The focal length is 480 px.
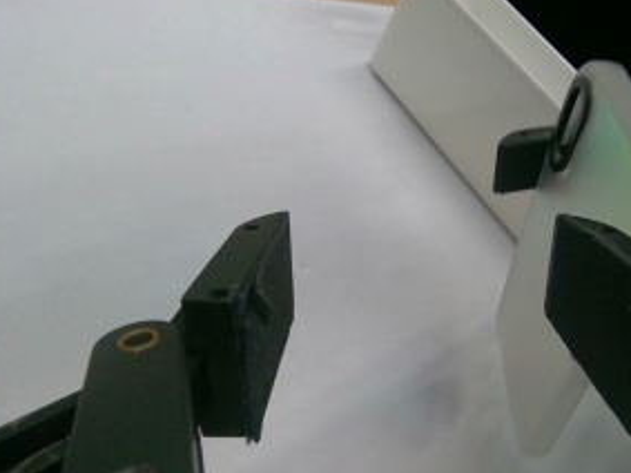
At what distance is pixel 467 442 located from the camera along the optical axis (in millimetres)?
229

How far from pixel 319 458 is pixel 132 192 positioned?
0.15 m

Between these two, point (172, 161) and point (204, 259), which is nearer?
point (204, 259)

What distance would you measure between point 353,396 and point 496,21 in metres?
0.35

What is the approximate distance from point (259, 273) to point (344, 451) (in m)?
0.15

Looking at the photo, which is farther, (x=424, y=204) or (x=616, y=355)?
(x=424, y=204)

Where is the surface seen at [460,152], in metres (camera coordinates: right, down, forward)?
(0.112, -0.064, 0.363)

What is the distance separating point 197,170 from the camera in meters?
0.27

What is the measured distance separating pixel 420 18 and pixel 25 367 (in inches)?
13.13

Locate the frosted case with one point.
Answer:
[531, 293]

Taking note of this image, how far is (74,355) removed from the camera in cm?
18.5

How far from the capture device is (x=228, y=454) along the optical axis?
0.18 metres

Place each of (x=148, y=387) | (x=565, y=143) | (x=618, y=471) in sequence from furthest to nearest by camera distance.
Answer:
1. (x=618, y=471)
2. (x=565, y=143)
3. (x=148, y=387)

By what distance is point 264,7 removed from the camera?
0.40 m

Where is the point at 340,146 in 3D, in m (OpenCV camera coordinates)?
(0.018, -0.062, 0.331)

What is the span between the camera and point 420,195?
33.5 cm

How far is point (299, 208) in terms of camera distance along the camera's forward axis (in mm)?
279

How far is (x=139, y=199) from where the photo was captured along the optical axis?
0.24 metres
